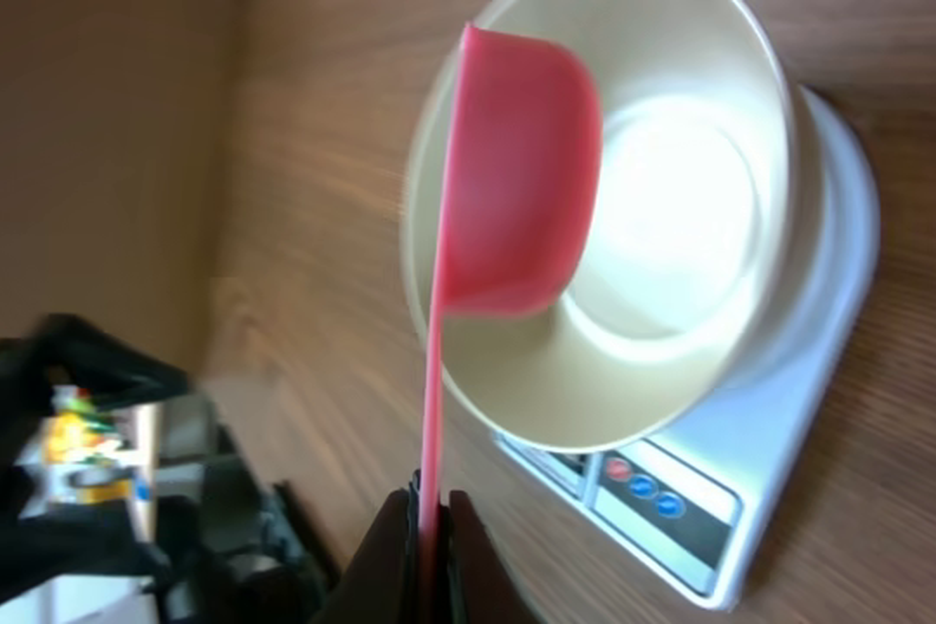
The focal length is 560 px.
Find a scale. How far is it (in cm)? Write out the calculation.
Location: (676, 493)
Edges: (606, 531), (878, 226)
Span in pixels = sqrt((878 - 606)**2 + (531 - 226)**2) = 409 px
Real span ~ 17.6 cm
Distance from the camera = focal length * real span / span in pixels = 560 * 17.6 / 409 = 24.1 cm
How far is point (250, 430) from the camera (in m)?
0.778
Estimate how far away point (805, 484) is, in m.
0.220
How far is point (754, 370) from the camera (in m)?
0.207
